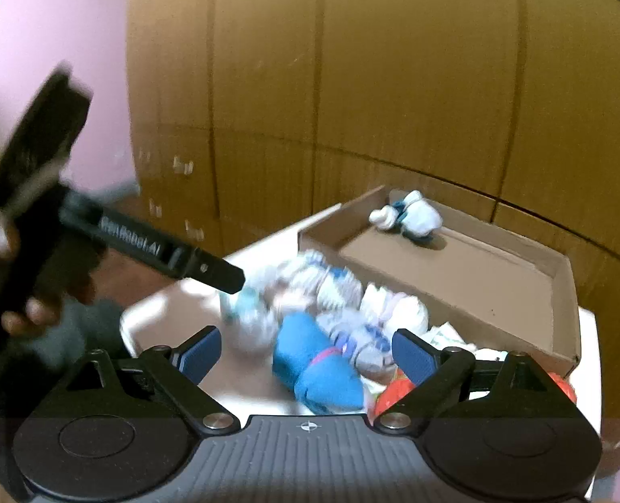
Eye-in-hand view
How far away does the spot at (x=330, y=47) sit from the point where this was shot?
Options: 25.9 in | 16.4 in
16.4 in
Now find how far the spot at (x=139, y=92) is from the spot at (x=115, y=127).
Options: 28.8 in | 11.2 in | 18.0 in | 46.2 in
46.2 in
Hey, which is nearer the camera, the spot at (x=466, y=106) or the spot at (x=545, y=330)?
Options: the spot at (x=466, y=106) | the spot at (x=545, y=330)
the spot at (x=545, y=330)
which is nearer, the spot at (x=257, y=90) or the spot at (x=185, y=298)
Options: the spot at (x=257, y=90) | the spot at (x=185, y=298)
the spot at (x=185, y=298)
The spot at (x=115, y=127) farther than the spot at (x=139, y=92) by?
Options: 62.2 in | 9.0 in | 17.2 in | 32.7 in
32.7 in
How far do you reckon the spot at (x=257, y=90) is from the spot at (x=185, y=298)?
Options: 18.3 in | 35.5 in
18.3 in
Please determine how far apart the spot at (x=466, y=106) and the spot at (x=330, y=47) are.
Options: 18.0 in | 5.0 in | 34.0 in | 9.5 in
9.5 in
